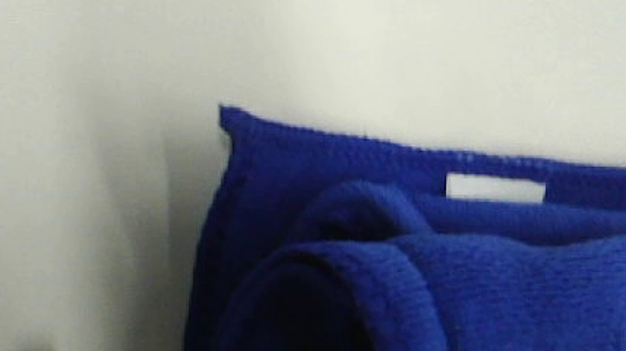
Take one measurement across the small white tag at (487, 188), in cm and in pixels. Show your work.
Actual size ~ 2.6 cm
Edges: (446, 185), (545, 193)
Apparent size = sqrt((545 - 446)**2 + (193 - 185)**2) = 99 px
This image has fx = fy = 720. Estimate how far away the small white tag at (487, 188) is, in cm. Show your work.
Depth = focal length * actual size / apparent size = 720 * 2.6 / 99 = 18.9 cm
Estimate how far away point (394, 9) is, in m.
0.185
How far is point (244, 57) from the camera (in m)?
0.174
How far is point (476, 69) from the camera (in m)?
0.186
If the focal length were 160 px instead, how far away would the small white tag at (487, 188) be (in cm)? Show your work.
Depth = focal length * actual size / apparent size = 160 * 2.6 / 99 = 4.2 cm
